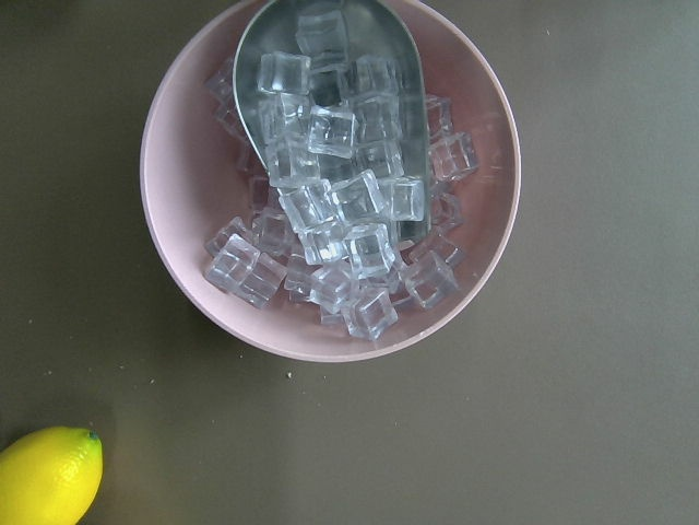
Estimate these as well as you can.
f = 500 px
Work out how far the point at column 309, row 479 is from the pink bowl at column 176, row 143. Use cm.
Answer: 24.9
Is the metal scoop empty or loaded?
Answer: The scoop is loaded with clear cubes.
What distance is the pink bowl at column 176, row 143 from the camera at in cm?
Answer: 28.7
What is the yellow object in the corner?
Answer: A lemon
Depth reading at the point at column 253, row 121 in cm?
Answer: 27.6
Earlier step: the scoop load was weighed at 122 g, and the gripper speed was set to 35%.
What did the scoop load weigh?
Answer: 122 g
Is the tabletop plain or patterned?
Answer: The tabletop is a plain grey-brown with a few small specks on it.
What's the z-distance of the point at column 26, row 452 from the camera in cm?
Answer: 31.8
